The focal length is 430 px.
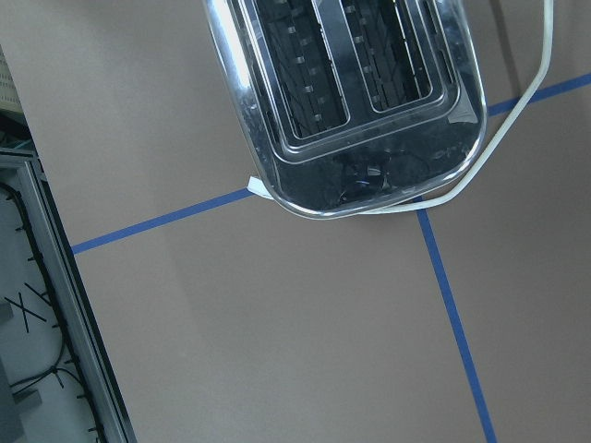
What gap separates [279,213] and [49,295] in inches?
35.23

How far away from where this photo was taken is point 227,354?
489 millimetres

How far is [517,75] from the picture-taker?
1.378ft

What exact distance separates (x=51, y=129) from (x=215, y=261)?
0.247 meters

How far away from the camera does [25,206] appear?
3.564 feet

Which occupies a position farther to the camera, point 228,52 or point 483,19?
point 483,19

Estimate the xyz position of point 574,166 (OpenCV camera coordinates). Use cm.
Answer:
(27.4, -5.6, 42.0)

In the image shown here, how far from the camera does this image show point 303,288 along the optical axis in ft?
1.542

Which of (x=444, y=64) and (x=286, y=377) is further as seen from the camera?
(x=286, y=377)

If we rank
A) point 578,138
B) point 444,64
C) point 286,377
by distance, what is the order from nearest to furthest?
1. point 444,64
2. point 578,138
3. point 286,377

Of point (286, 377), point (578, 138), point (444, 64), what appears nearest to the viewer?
point (444, 64)

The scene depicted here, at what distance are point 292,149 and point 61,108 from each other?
35.5 cm

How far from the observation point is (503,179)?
1.412 ft

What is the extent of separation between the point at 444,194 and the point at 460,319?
13.3 cm

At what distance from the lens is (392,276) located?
1.492 feet

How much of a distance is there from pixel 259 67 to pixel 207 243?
0.823 feet

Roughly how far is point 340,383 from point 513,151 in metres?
0.303

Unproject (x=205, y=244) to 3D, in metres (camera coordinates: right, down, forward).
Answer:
(-0.101, 0.023, 0.482)

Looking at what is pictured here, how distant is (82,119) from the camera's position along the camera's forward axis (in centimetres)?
49.0

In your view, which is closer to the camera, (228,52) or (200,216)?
(228,52)

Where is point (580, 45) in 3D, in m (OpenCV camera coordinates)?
(0.274, -0.171, 0.410)

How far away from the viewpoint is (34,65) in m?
0.494

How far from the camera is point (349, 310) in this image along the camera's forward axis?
0.465 m
